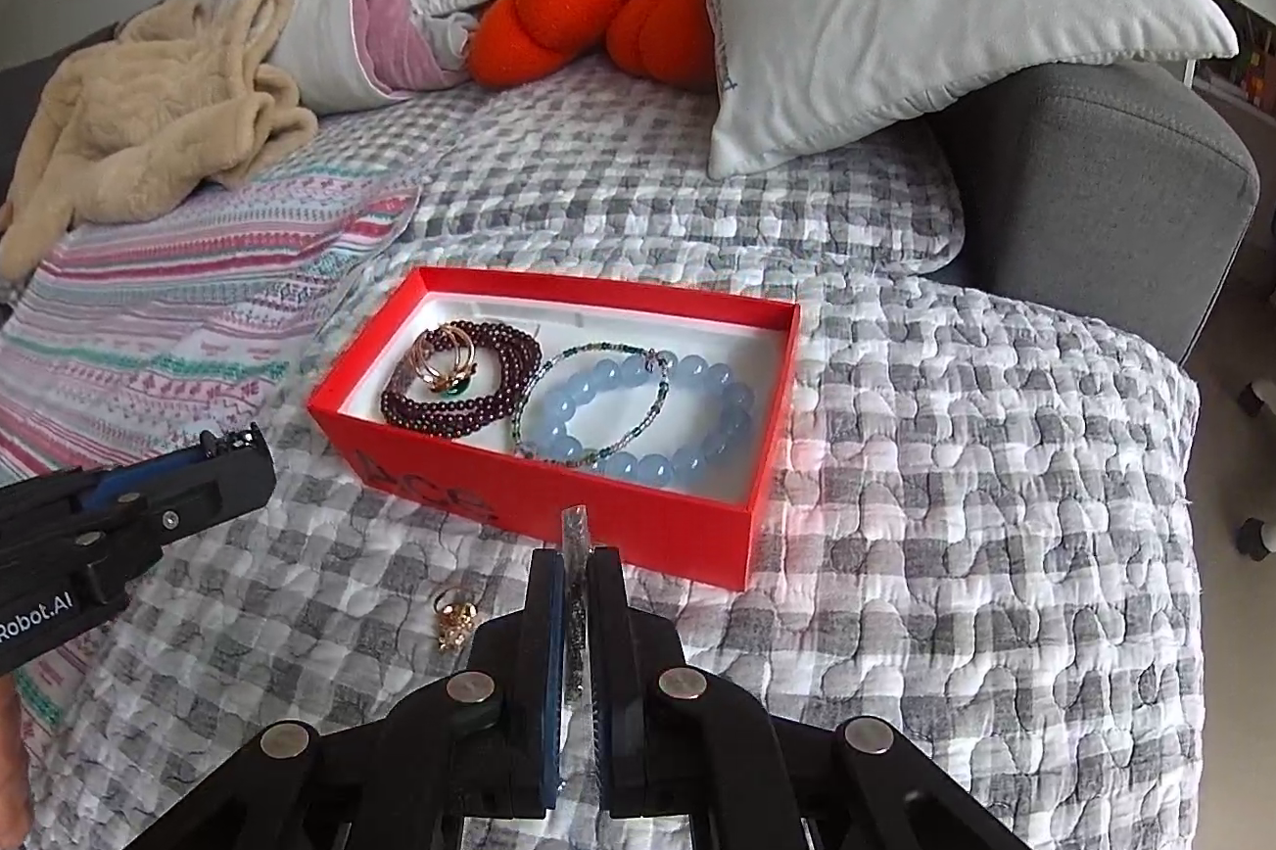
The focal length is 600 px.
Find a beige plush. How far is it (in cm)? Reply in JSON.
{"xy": [179, 103], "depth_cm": 71.3}
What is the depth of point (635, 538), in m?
0.204
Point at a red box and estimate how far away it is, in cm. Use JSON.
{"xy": [695, 537], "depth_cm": 18.6}
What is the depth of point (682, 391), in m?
0.219
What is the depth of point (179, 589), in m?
0.248
